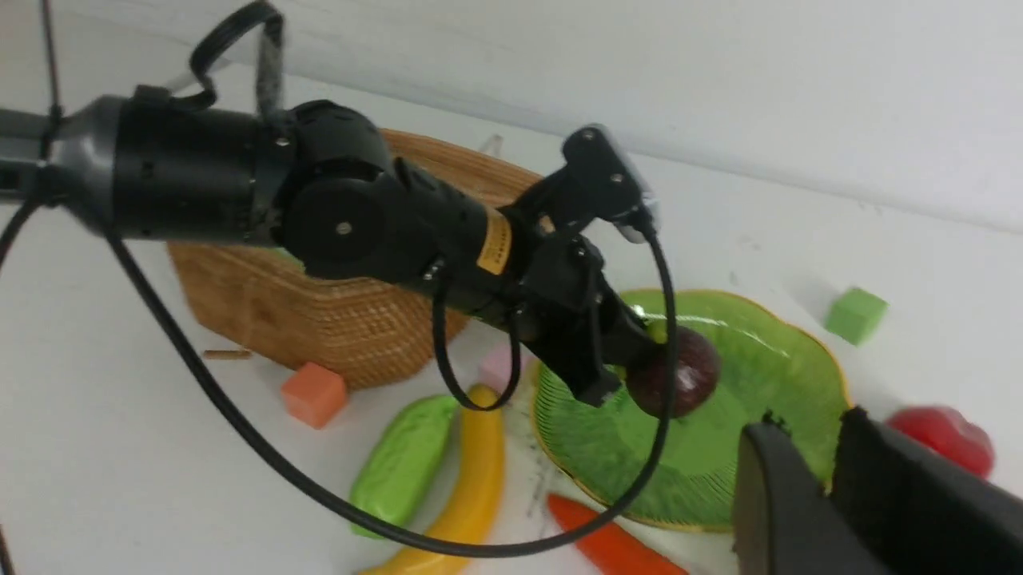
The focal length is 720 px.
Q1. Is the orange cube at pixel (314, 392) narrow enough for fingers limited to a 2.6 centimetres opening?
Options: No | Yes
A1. No

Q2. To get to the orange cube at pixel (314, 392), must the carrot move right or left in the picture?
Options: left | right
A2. left

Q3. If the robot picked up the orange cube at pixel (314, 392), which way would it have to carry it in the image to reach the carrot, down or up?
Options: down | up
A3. down

